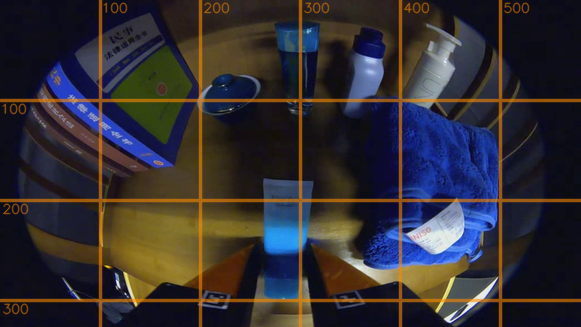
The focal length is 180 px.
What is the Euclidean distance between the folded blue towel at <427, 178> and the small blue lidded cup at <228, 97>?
20.8 cm
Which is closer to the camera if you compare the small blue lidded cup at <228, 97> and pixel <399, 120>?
pixel <399, 120>
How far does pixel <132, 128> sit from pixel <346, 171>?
23.4 cm
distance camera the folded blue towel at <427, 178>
10.0 cm
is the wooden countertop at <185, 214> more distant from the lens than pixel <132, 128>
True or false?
true
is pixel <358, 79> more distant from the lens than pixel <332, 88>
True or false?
false
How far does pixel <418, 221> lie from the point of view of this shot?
9.4 cm
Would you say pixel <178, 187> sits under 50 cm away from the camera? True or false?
true
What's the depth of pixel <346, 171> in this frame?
18.9 cm
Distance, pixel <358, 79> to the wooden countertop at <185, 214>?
24.4 cm
